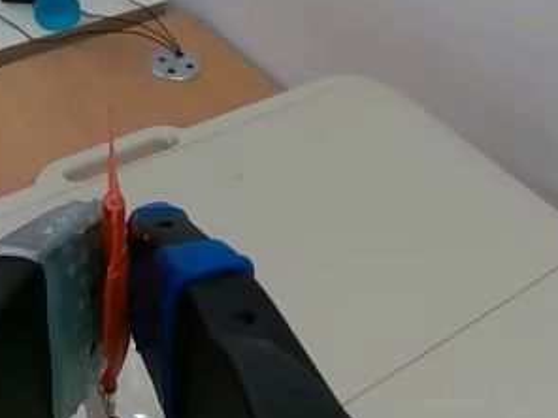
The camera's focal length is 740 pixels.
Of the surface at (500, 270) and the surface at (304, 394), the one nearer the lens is the surface at (304, 394).
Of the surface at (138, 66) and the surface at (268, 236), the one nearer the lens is the surface at (268, 236).
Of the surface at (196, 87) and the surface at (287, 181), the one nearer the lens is the surface at (287, 181).
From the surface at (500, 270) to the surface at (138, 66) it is 67.9 centimetres.
